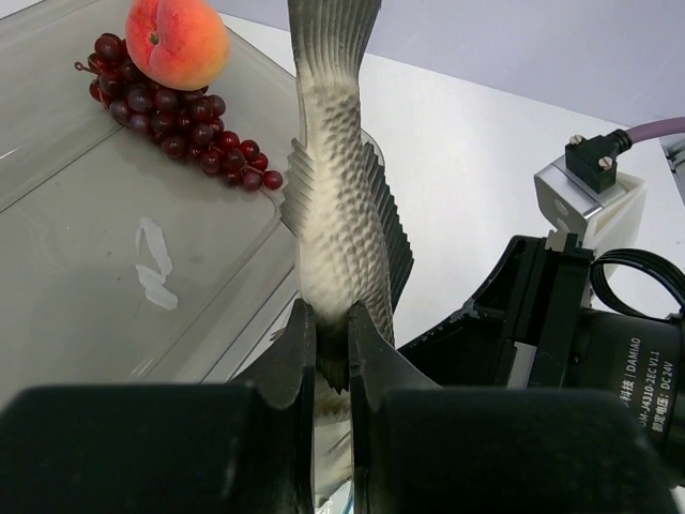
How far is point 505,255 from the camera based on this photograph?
0.607 ft

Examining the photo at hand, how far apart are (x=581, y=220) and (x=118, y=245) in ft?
1.165

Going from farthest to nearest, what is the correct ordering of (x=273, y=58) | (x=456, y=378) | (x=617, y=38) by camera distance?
(x=617, y=38) > (x=273, y=58) > (x=456, y=378)

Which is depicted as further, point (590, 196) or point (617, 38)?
point (617, 38)

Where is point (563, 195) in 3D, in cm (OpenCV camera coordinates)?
(10.3, -3.1, 19.5)

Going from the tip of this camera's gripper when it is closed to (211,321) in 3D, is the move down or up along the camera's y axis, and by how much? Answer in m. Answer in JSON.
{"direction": "down", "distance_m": 0.034}

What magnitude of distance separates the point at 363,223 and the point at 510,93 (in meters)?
0.615

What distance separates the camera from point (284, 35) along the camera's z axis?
53.5cm

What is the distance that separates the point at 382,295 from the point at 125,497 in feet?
0.384

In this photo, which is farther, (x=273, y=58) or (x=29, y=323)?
(x=273, y=58)

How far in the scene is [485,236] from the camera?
507mm

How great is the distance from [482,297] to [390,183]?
0.326 meters

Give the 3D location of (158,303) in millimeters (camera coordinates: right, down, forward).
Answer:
(-160, 37, 358)

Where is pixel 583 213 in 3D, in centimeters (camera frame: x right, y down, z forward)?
(10.8, -2.1, 18.7)

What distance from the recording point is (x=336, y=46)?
12.2 cm

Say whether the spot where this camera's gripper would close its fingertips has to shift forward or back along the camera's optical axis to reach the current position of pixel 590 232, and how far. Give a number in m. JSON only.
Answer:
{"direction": "forward", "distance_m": 0.044}

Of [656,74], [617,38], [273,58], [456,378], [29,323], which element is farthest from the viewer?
[656,74]

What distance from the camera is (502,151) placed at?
57.9 centimetres

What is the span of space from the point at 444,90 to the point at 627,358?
528 mm

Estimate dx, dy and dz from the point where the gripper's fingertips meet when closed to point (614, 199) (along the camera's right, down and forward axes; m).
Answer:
(0.123, -0.047, 0.036)

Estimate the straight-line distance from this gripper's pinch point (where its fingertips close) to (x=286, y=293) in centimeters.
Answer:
25.5

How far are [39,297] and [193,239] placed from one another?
129 millimetres

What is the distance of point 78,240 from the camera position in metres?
0.357

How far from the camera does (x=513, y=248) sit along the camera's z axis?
0.183 m

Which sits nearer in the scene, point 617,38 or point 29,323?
point 29,323

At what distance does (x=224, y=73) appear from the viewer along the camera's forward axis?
0.417 meters

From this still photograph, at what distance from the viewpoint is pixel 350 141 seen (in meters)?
0.128
